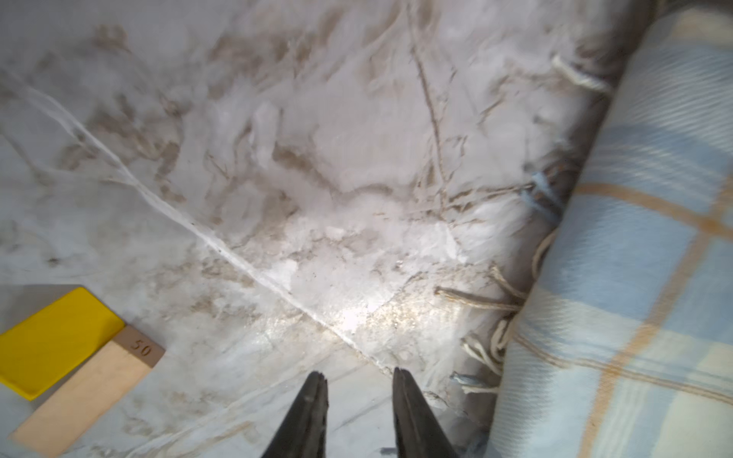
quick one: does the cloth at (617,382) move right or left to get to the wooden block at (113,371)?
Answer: left
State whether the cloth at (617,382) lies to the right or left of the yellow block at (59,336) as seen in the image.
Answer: right
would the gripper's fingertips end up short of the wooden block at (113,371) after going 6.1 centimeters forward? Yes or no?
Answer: no
